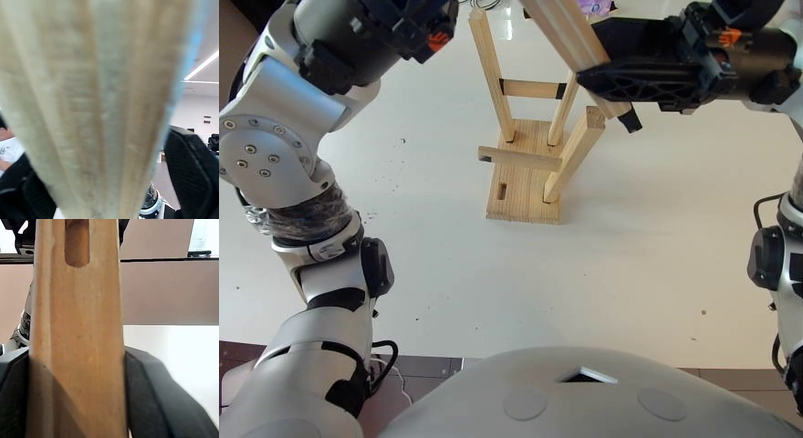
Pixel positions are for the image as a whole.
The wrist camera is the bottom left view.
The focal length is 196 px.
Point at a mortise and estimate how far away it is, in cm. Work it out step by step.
Pixel: (77, 236)
Endpoints: (65, 236), (88, 236)
Apparent size = 88 - 65 = 23 px
True size: about 1.2 cm
Depth = focal length * true size / apparent size = 196 * 1.2 / 23 = 10.2 cm
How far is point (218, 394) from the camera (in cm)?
50.5
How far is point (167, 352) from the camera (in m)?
0.687
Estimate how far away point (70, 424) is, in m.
0.077
